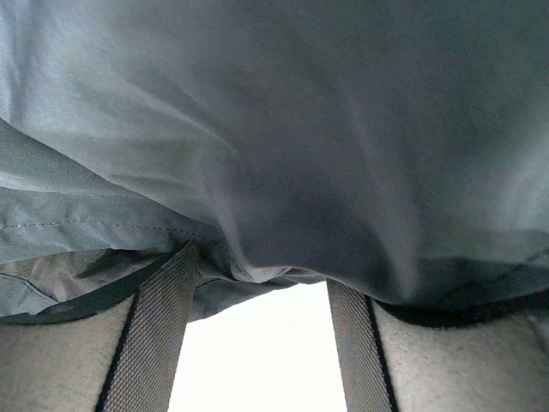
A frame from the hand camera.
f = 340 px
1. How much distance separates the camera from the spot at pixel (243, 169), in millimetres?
About 93 mm.
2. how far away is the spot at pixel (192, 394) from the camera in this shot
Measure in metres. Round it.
About 0.20 m.
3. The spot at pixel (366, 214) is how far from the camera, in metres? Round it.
About 0.08 m.
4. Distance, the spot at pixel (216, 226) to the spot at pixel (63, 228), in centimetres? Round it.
About 6 cm.
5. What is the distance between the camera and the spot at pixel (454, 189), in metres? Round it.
About 0.07 m.
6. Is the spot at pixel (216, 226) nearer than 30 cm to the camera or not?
Yes.
